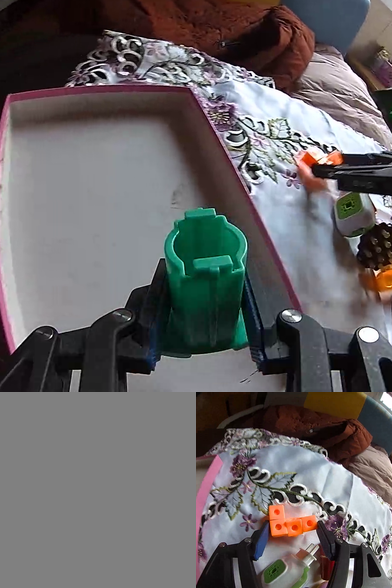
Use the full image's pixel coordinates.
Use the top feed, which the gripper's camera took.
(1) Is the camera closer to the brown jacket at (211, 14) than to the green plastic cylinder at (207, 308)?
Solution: nope
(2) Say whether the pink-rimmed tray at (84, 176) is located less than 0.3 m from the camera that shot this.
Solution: yep
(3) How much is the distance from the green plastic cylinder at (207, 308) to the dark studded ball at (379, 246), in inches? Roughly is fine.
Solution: Roughly 11 in in a straight line.
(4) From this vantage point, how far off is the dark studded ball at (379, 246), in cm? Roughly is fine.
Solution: The camera is 26 cm from the dark studded ball at (379, 246).
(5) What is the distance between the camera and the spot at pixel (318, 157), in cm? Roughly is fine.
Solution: Somewhere near 35 cm.
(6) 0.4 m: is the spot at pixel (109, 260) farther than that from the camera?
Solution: nope
